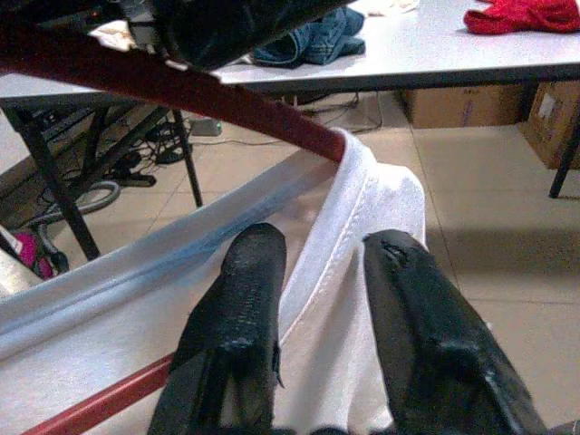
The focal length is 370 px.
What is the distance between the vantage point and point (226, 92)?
7.7 cm

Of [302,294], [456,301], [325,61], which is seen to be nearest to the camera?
[456,301]

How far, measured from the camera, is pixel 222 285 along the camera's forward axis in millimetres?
71

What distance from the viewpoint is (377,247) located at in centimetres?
8.5

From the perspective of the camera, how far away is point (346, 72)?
1.666 ft

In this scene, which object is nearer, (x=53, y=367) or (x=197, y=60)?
(x=197, y=60)

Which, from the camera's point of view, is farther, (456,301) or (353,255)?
(353,255)

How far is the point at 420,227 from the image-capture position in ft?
0.38

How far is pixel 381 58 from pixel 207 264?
526 millimetres

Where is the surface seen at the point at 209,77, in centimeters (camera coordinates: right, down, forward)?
(-1.7, -2.9, 7.6)

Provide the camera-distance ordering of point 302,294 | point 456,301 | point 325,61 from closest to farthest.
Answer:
point 456,301 < point 302,294 < point 325,61

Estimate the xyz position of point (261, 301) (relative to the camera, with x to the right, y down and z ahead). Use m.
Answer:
(-0.006, 0.015, 0.067)

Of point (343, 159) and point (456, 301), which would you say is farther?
point (343, 159)

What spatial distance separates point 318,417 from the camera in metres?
0.12

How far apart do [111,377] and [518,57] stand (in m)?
0.59

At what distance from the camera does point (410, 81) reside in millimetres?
496

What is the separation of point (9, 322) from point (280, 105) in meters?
0.09

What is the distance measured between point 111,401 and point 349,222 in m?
0.07

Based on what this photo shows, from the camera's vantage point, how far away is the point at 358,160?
0.10 m

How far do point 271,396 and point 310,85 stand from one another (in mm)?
492

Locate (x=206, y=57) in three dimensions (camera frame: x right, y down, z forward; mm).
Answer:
(-17, -31, 70)

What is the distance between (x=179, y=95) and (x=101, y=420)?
7.4cm

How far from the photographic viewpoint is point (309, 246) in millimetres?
93
